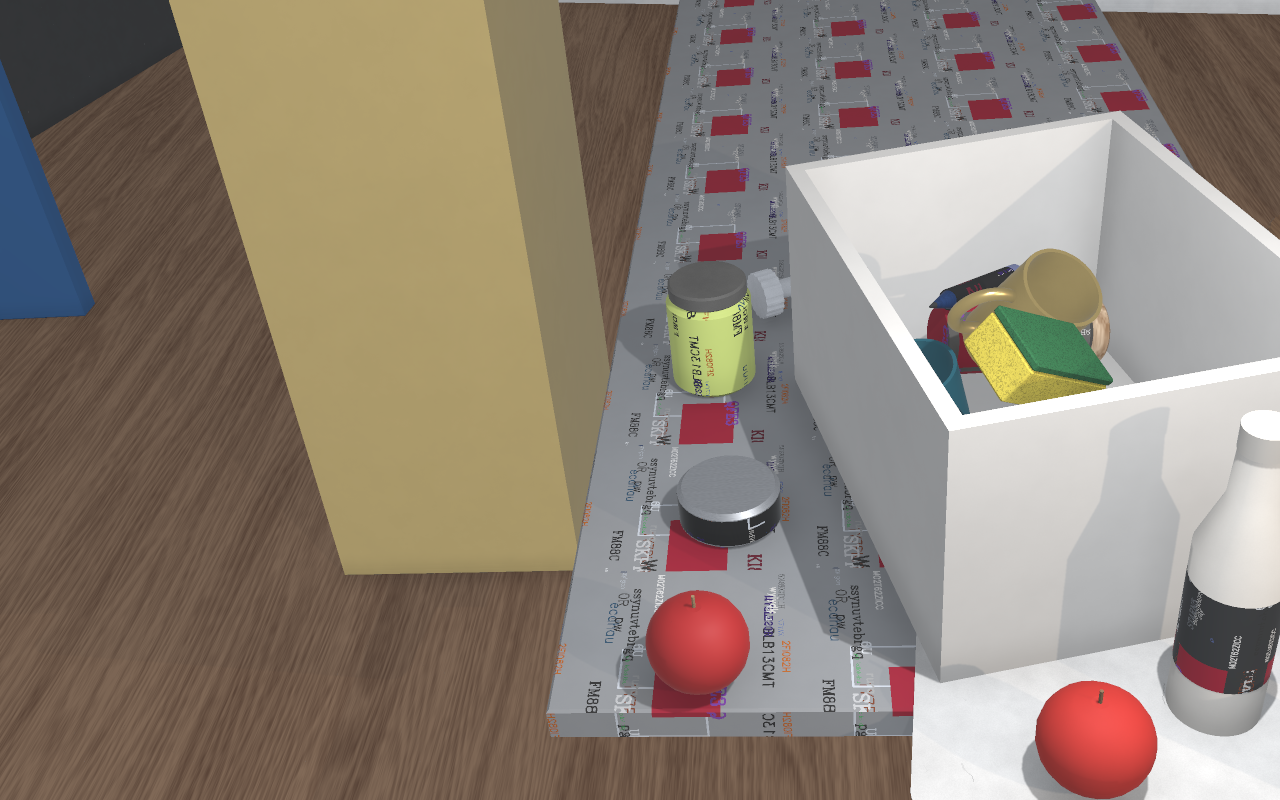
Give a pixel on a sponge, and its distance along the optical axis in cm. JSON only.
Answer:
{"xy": [1034, 357], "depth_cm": 87.8}

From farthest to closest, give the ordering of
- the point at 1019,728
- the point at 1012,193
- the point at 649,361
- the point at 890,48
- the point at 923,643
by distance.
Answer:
the point at 890,48 → the point at 649,361 → the point at 1012,193 → the point at 923,643 → the point at 1019,728

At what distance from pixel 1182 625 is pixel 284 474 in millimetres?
2058

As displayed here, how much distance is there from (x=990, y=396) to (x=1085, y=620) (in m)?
0.320

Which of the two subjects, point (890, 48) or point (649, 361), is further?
point (890, 48)

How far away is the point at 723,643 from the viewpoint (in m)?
0.914

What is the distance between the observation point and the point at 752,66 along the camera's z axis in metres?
1.935

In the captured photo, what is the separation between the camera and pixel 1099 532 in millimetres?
880

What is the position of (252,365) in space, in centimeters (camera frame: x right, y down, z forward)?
(-86.7, -7.7, 298.0)

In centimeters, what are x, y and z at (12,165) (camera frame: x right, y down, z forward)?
(-142.5, -53.3, 302.6)

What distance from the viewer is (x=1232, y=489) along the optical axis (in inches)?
31.13

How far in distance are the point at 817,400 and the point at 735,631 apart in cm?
31.6

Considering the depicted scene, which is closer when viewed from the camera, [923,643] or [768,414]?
[923,643]

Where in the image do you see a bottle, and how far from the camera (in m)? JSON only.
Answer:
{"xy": [1232, 593], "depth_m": 0.807}

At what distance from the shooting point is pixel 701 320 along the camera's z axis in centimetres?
120.1

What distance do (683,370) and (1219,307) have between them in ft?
1.519

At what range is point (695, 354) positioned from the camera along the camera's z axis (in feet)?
4.018

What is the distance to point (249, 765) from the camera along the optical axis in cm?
201.8

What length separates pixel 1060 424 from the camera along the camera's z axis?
0.823 meters
